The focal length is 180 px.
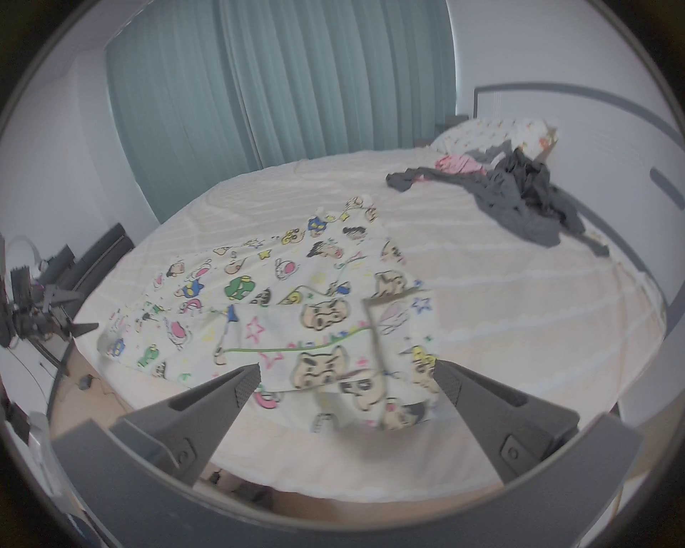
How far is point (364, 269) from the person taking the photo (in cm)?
23.6

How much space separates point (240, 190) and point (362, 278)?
2.984ft

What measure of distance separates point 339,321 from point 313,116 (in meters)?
1.612

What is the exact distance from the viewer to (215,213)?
1.991 feet

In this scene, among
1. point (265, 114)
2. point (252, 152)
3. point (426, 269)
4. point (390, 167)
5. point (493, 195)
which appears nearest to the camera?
point (426, 269)

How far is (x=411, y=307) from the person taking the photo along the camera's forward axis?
20.4 centimetres

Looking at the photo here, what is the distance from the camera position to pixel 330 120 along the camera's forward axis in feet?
3.865

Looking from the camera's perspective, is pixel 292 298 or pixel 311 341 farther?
pixel 292 298

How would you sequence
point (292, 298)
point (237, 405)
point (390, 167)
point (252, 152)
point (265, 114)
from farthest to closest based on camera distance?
point (252, 152) > point (265, 114) > point (390, 167) > point (292, 298) > point (237, 405)

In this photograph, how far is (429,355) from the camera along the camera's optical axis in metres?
0.164

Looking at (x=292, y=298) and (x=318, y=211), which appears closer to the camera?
(x=292, y=298)

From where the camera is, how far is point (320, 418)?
13.4 centimetres

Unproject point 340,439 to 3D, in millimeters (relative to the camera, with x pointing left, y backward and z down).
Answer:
(2, -123, 138)

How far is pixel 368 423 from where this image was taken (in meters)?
0.125

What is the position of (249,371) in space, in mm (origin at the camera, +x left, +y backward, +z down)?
(46, -80, 49)

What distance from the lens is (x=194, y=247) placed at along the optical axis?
0.430 m

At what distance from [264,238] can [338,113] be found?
1405 mm

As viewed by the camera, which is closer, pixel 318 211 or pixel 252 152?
pixel 318 211

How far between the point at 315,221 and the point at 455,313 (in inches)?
11.71

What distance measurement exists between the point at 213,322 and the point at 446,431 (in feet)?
0.950

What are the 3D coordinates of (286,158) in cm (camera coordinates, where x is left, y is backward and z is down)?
(47.5, -136.7, -98.4)

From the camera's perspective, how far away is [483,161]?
0.457m

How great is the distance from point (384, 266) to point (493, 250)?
0.684 ft
